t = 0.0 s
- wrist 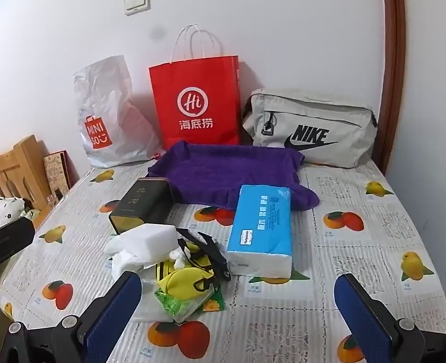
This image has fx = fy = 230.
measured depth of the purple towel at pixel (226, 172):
56.0 centimeters.
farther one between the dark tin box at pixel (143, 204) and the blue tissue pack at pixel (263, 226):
The dark tin box.
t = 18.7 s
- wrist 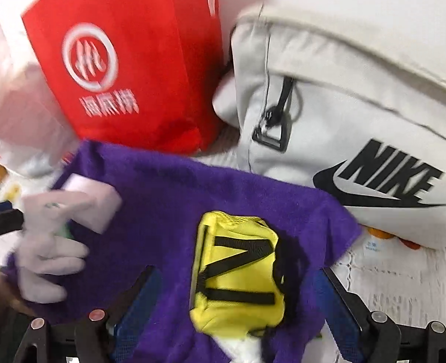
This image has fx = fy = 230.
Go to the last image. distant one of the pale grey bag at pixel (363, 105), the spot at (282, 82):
The spot at (282, 82).
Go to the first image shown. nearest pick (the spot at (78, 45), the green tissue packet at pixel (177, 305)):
The green tissue packet at pixel (177, 305).
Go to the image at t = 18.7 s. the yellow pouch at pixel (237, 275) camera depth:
15.9 centimeters.
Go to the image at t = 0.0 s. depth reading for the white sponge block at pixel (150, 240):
26.3 centimeters.
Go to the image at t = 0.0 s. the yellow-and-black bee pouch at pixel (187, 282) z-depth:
25.0 centimeters.
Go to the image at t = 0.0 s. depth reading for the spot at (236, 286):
29.7 centimeters.
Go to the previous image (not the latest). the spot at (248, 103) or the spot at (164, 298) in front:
The spot at (164, 298).
